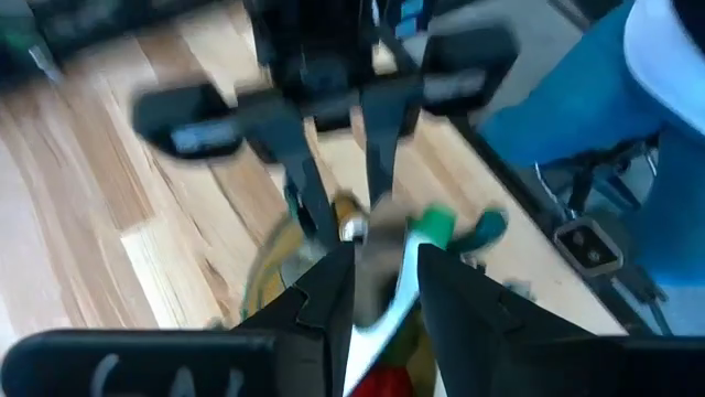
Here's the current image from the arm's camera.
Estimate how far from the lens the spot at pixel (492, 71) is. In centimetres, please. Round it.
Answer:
18 centimetres
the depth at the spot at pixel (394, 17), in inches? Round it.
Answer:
22 inches
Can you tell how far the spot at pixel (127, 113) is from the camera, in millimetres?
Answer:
339 millimetres
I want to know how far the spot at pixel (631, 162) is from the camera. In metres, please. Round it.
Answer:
1.25 metres
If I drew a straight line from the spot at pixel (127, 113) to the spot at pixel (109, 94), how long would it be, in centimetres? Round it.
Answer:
3 centimetres
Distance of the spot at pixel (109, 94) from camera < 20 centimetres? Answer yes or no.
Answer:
No
